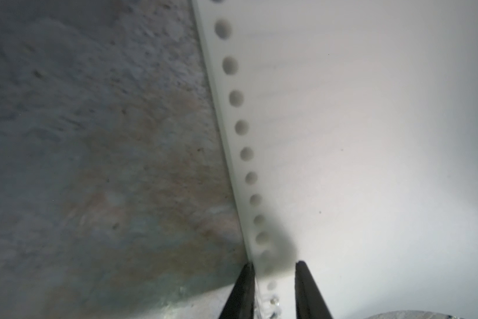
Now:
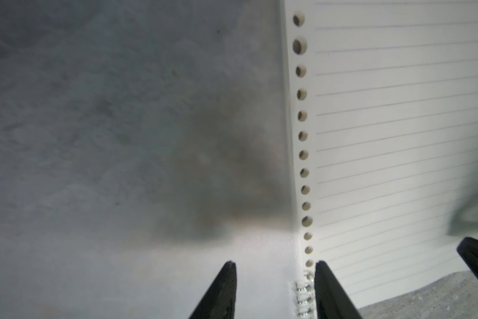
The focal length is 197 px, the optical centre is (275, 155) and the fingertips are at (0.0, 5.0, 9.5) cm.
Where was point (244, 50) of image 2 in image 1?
[157, 39]
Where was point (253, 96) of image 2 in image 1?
[179, 105]
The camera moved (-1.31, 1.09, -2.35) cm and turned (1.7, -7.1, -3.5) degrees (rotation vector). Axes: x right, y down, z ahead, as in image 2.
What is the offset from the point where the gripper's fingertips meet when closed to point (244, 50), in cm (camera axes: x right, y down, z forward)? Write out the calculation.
In image 1: (157, 39)
Lens distortion: small
Without the rotation = (157, 39) rotated by (-1.7, 7.1, 3.5) degrees = (196, 48)
Disparity in x = 196 − 244 = -48 px
Pixels from centre = 196 − 275 = -79 px
Depth = (focal length × move right − pixels from centre × move ahead) ÷ disparity = (197 × (-1.31) − (-79) × (-2.35)) ÷ (-48) = (-258.07 − 185.65) ÷ (-48) = -443.72 ÷ (-48) = 9.2 cm
Right of the camera ≈ -1.4 cm
Down from the camera ≈ -4.6 cm
Offset = (right, down, depth) − fingertips = (-1.4, -4.6, 9.2) − (0.0, 5.0, 9.5) = (-1.4, -9.6, -0.3) cm
If I closed now, would that point be between the fingertips? no
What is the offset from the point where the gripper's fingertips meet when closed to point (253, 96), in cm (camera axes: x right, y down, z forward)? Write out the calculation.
In image 1: (179, 105)
Lens distortion: small
Without the rotation = (179, 105) rotated by (-1.7, 7.1, 3.5) degrees = (211, 109)
Disparity in x = 211 − 253 = -42 px
Pixels from centre = 211 − 275 = -64 px
Depth = (focal length × move right − pixels from centre × move ahead) ÷ disparity = (197 × (-1.31) − (-64) × (-2.35)) ÷ (-42) = (-258.07 − 150.4) ÷ (-42) = -408.47 ÷ (-42) = 9.7 cm
Right of the camera ≈ -1.1 cm
Down from the camera ≈ -2.7 cm
Offset = (right, down, depth) − fingertips = (-1.1, -2.7, 9.7) − (0.0, 5.0, 9.5) = (-1.1, -7.7, 0.2) cm
If I closed now, would that point be between the fingertips? no
